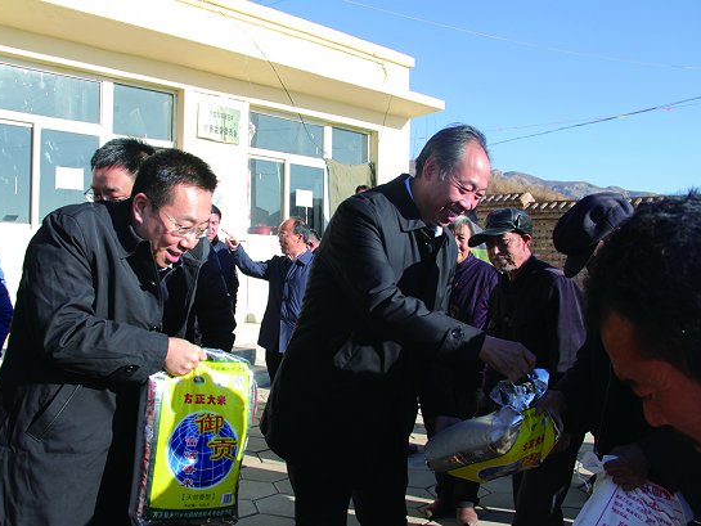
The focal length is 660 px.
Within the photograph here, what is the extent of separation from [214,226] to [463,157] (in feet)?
11.8

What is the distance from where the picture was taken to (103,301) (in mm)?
1972

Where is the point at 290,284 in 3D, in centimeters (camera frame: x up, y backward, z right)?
(-19, -566, -51)

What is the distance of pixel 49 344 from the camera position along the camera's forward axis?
5.88 feet

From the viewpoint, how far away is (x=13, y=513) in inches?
71.9

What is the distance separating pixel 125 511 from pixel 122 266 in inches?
31.3

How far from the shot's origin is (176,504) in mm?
1961

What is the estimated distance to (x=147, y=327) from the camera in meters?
2.08

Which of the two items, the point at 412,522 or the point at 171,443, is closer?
the point at 171,443

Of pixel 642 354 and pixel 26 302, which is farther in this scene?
pixel 26 302

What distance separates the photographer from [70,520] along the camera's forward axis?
6.27 ft

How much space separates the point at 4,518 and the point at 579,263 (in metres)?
2.07

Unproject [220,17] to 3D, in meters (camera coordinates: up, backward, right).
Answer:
(3.21, -8.66, -1.69)

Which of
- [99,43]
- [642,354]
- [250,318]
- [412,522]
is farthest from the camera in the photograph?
[250,318]

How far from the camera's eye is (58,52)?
25.2ft

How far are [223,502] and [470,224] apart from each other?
332 centimetres

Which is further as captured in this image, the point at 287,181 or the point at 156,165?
the point at 287,181

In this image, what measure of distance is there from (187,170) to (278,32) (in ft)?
26.0

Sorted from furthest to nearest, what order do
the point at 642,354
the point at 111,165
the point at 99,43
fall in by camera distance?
the point at 99,43 > the point at 111,165 > the point at 642,354

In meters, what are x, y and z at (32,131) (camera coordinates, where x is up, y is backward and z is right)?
(1.51, -7.62, -3.65)

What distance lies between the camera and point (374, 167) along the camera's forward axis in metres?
10.9

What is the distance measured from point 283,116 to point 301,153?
0.64 metres

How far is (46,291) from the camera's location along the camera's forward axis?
6.03ft
